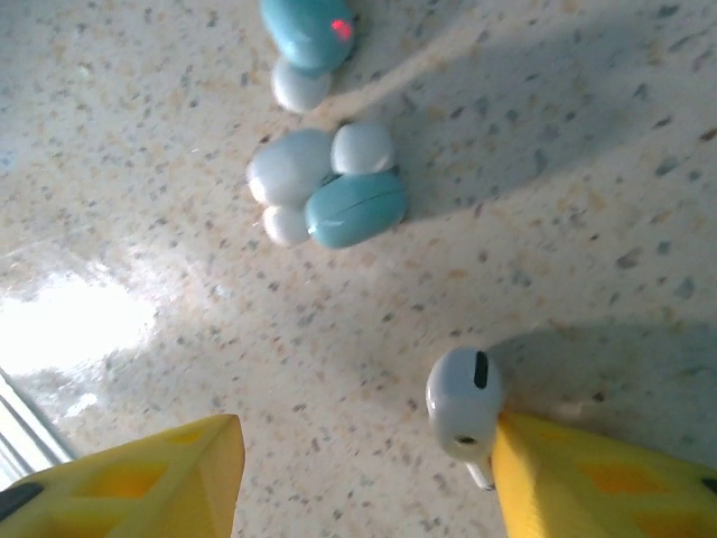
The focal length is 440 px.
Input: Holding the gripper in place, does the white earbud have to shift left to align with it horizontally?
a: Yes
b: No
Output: a: Yes
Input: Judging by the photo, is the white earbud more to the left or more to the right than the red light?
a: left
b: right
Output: b: right
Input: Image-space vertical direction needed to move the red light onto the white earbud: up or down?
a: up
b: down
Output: b: down
